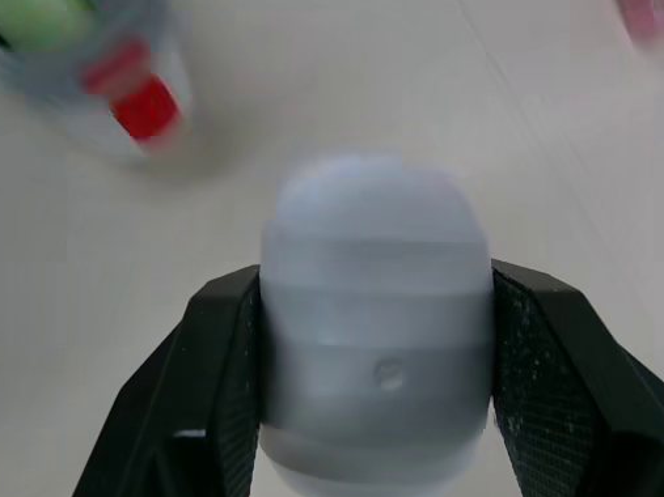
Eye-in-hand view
Of the spot at pixel 354,454 and the spot at pixel 587,191, the camera is farther from the spot at pixel 587,191.
As the crow flies, the spot at pixel 106,147 to the spot at pixel 354,454 is fourteen centimetres.
A string stretched from the spot at pixel 647,50 to the spot at pixel 424,4 would measure ten centimetres.
